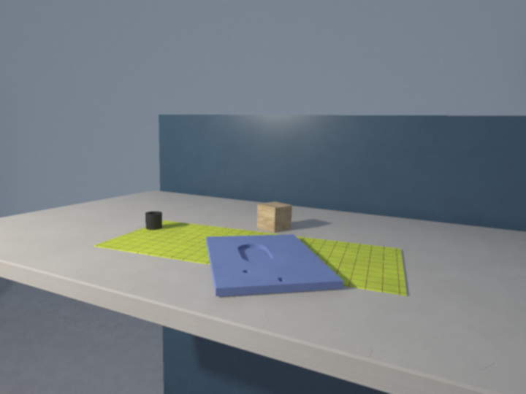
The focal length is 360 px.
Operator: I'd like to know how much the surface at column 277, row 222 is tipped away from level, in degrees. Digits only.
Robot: 90
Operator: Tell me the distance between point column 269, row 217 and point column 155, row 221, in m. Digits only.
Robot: 0.224
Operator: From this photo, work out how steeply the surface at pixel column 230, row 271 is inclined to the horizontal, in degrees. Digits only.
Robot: 0
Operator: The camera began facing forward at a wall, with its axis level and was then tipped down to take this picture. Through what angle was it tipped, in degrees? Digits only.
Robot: 10
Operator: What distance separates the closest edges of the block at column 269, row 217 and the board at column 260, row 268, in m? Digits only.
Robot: 0.058
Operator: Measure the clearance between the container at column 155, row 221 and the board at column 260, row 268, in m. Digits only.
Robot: 0.130
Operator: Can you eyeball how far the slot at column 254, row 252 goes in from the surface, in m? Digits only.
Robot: 0.007
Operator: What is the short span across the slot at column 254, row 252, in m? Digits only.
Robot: 0.048
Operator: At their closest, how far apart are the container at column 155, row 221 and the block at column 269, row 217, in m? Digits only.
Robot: 0.194
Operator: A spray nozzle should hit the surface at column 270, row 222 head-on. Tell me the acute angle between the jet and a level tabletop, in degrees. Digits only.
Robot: 0
